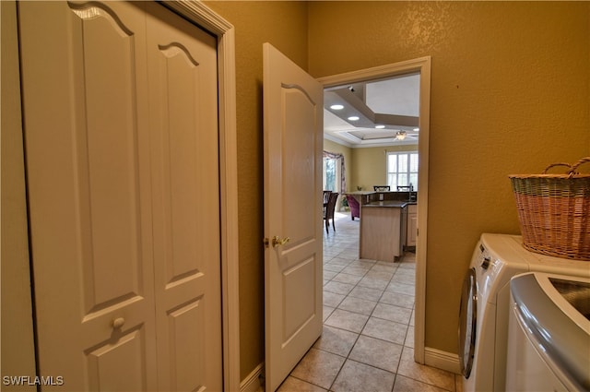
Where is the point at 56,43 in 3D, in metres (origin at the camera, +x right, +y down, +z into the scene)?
(-0.69, -0.44, 0.77)

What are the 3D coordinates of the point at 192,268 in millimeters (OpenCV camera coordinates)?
(-469, 332, 1221)

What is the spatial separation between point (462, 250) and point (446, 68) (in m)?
1.14

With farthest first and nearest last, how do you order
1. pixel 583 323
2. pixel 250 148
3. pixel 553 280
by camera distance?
pixel 250 148, pixel 553 280, pixel 583 323

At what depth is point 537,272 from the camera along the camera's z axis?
92 centimetres

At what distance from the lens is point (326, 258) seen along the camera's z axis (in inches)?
168

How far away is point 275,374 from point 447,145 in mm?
1725

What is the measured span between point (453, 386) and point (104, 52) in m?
2.38

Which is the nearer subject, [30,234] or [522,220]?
[30,234]

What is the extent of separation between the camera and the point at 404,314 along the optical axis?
2.51 metres

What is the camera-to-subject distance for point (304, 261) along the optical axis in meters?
1.83

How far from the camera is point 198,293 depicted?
1.26 metres

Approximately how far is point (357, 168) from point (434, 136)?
904 centimetres

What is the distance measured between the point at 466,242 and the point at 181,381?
1.73 meters

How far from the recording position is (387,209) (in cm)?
408

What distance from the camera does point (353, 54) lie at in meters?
1.92

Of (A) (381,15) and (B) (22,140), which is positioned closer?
(B) (22,140)

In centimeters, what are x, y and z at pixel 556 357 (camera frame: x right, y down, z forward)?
(52, 32, 53)

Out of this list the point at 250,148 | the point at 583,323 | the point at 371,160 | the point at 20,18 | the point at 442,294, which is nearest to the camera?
the point at 583,323

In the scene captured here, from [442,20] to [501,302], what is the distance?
1.63m

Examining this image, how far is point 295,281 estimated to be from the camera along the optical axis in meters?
1.72

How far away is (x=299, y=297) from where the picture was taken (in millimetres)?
1775

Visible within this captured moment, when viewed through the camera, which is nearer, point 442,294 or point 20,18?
point 20,18
